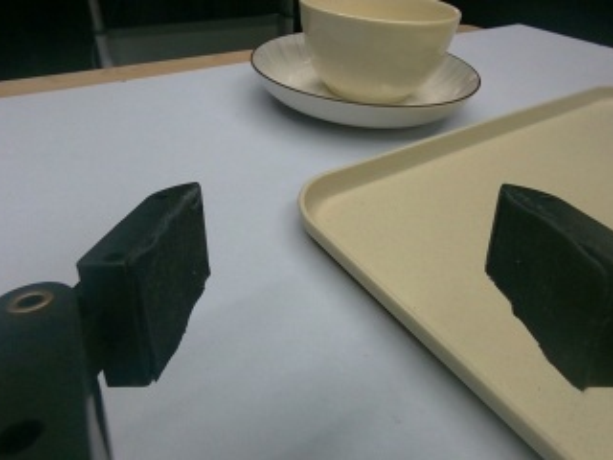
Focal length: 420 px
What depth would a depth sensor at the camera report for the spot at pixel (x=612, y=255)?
7.2 centimeters.
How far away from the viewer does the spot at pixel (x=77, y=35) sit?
133.8 centimeters.
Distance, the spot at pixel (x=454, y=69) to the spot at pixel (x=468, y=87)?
3.9 centimeters.
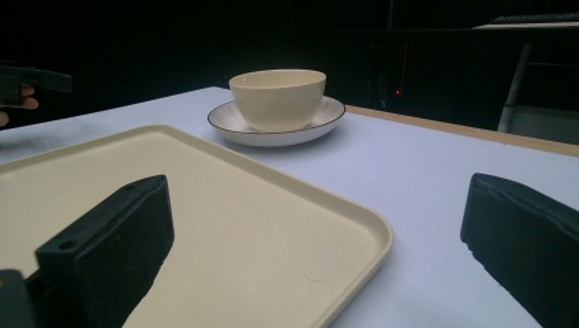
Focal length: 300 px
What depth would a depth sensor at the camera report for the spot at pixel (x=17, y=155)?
37.1 centimeters.
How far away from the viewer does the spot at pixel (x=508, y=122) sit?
139.4 centimeters.
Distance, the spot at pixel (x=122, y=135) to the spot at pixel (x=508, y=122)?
161.8 centimeters.
